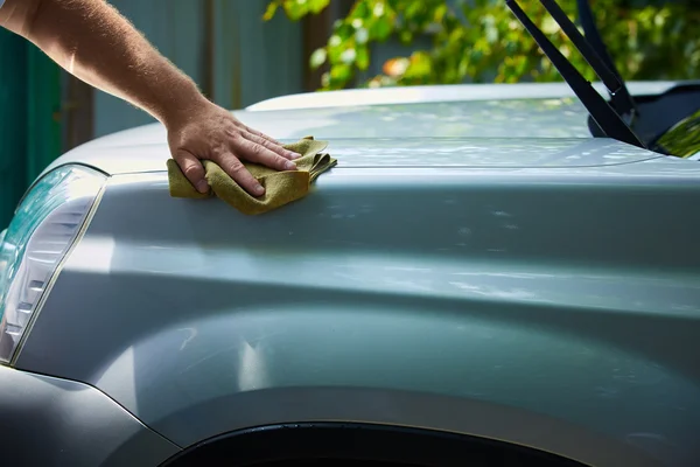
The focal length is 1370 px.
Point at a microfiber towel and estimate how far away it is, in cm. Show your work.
Pixel: (265, 175)
Edge pixels: (170, 194), (336, 162)
Size in the image = √((336 − 170)² + (194 − 162)²) = 169 px
Real size ≈ 20.9 cm
Distance = focal length × real size ÷ size in the image = 1370 × 20.9 ÷ 169 = 169.4 cm
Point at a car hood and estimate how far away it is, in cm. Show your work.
Pixel: (401, 134)
Edge pixels: (51, 167), (653, 153)
Size in the image = √((653 − 51)² + (167 − 153)²) = 602 px
Real size ≈ 87.3 cm
Distance = focal length × real size ÷ size in the image = 1370 × 87.3 ÷ 602 = 198.7 cm
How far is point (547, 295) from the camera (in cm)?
158.0
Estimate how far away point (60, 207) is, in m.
1.759
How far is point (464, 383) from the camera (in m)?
1.571
